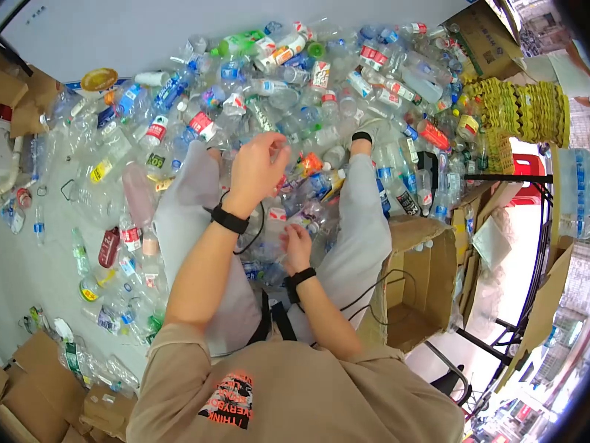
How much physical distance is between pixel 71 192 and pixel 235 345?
904 millimetres

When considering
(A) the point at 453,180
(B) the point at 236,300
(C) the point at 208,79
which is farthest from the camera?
(A) the point at 453,180

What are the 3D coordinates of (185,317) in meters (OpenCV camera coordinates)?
(-0.171, 0.155, 0.308)

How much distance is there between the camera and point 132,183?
682 millimetres

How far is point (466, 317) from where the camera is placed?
1.126 m

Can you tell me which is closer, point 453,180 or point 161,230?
point 161,230

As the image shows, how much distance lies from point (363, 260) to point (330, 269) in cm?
9.2

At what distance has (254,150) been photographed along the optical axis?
1.097 feet

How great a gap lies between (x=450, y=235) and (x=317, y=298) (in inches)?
24.51

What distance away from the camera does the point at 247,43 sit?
23.12 inches

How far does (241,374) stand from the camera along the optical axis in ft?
0.909

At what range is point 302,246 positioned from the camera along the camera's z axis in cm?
53.6

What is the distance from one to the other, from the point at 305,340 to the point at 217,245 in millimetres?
319

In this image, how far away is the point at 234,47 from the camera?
553 millimetres

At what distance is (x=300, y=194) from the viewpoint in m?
0.798

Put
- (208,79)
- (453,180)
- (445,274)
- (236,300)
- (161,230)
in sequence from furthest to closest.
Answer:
1. (453,180)
2. (445,274)
3. (208,79)
4. (236,300)
5. (161,230)

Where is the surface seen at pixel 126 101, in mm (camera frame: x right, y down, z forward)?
(-632, -453, 590)

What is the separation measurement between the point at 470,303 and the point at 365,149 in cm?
122.5

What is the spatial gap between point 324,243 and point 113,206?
869mm

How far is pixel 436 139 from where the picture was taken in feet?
3.000

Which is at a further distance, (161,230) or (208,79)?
(208,79)

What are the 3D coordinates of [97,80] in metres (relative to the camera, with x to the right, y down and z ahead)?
(-0.749, -0.542, 0.487)

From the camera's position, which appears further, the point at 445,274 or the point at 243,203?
the point at 445,274
